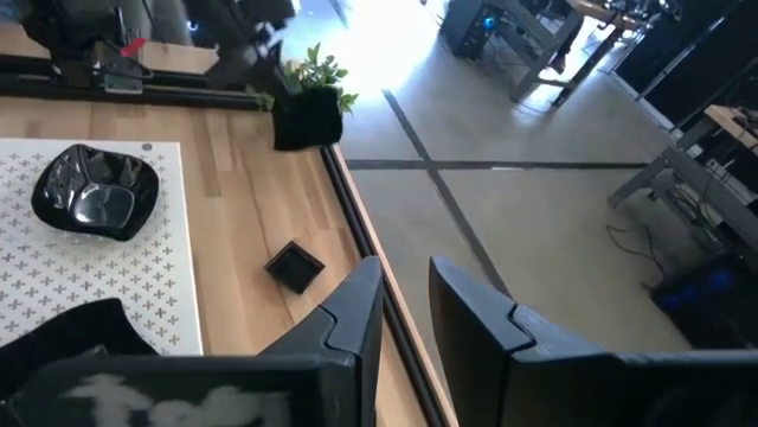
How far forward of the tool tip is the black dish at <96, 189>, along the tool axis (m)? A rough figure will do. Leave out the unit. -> 0.22
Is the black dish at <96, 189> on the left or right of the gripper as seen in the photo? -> left
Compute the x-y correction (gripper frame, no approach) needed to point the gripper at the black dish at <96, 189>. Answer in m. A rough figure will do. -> left by 0.25, then down by 0.04
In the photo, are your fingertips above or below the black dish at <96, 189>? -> below
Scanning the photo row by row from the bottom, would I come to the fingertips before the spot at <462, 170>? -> yes
